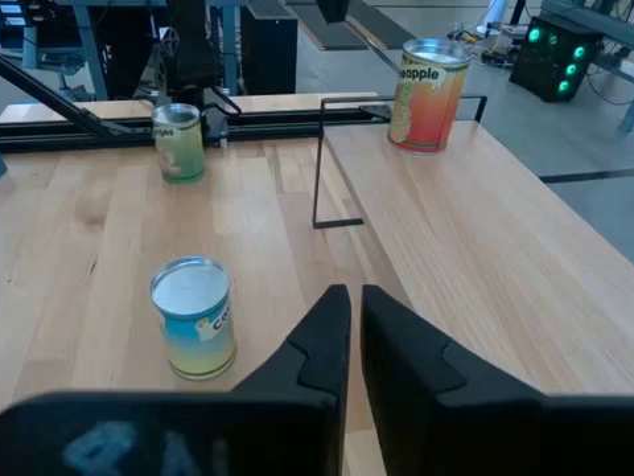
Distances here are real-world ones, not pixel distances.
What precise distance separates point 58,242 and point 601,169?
2.98m

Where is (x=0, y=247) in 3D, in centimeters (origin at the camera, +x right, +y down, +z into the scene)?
(-39.2, 1.2, 51.4)

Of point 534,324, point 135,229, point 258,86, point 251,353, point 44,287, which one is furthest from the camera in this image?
point 258,86

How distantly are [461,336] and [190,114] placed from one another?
49.0 cm

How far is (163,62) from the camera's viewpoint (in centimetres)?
65.3

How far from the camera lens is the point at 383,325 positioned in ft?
0.27

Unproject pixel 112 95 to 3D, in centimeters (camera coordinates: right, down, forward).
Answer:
(-97.0, -67.5, 199.0)

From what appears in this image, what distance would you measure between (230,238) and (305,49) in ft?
11.81

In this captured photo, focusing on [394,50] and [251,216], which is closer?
[251,216]

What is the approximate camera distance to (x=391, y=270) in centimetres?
32.9

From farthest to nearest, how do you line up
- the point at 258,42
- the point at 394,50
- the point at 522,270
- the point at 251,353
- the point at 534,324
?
the point at 394,50 > the point at 258,42 > the point at 251,353 > the point at 522,270 > the point at 534,324

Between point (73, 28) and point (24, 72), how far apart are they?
1.44 meters

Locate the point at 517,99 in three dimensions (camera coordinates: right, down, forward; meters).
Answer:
(1.559, -1.076, 3.345)

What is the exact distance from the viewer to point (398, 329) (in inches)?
3.11

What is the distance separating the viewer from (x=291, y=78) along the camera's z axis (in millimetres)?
2615

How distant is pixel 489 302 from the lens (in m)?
0.31

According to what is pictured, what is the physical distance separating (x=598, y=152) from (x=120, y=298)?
315.6 centimetres

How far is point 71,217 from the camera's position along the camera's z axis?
0.57 m

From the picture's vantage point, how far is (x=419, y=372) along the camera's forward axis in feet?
0.21

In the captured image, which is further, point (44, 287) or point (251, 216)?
point (251, 216)

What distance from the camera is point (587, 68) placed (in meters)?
3.22

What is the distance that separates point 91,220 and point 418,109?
1.448 feet

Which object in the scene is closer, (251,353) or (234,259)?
(251,353)
